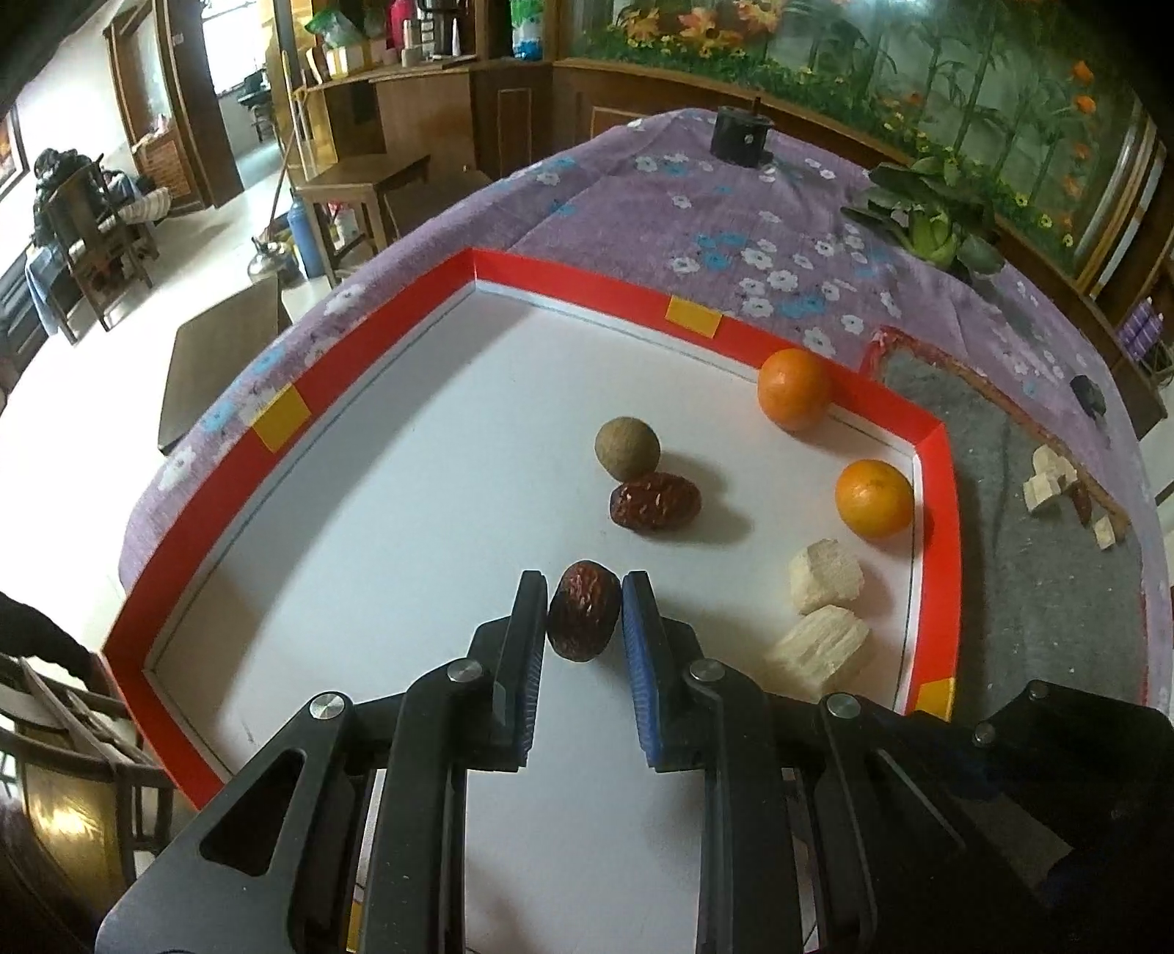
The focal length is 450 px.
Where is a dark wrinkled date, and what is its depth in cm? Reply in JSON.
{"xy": [658, 501], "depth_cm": 14.3}
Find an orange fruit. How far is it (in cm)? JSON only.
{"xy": [874, 494], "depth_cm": 13.8}
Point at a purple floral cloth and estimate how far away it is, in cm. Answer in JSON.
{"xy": [637, 203], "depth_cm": 30.6}
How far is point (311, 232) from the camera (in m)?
1.238
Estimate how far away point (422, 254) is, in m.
0.242
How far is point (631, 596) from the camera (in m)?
0.108
